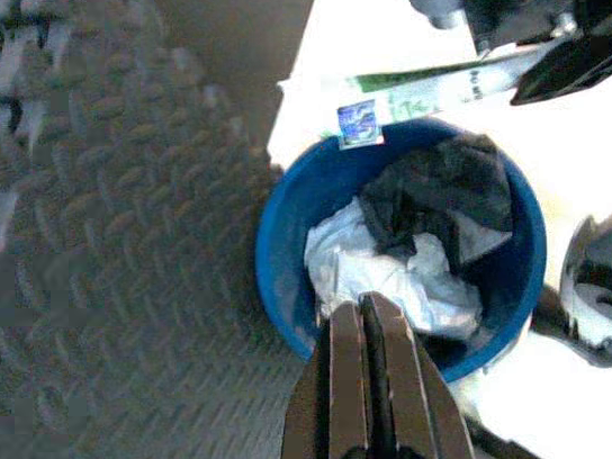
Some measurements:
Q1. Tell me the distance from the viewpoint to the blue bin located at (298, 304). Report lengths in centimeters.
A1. 57.4

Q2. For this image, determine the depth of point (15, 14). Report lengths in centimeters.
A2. 26.9

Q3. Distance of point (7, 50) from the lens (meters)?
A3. 0.252

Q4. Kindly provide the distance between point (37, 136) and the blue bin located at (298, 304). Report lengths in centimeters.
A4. 37.8

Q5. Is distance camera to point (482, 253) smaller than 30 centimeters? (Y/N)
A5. N

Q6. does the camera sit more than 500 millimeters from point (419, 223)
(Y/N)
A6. Y

